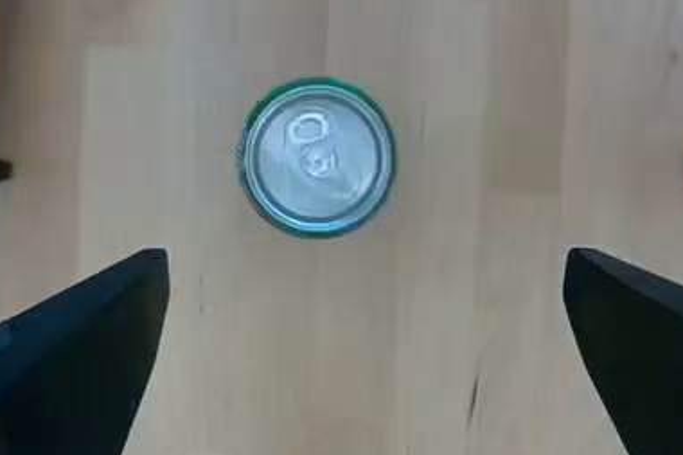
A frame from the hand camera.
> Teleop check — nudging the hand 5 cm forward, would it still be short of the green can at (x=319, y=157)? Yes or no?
yes
